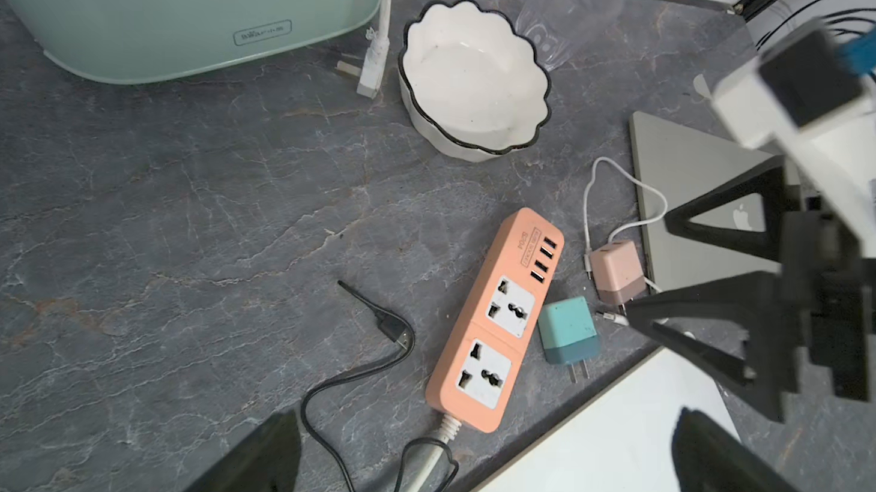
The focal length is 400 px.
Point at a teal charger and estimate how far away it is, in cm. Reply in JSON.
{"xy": [567, 330], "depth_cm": 32.4}
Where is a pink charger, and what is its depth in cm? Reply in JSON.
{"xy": [616, 267], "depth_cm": 35.9}
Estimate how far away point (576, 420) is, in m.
0.319
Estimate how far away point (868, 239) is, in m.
0.173
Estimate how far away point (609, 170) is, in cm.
43.7
